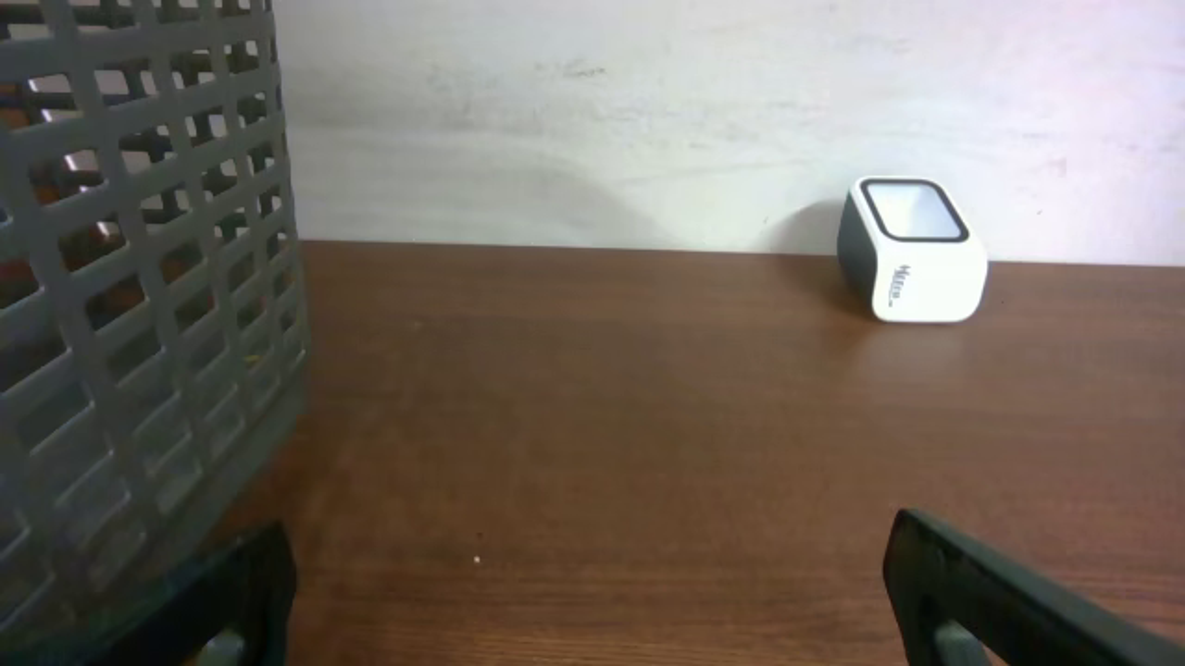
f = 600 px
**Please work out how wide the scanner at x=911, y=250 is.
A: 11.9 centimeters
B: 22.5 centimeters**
A

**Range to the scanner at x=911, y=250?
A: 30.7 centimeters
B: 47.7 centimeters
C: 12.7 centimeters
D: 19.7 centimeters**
B

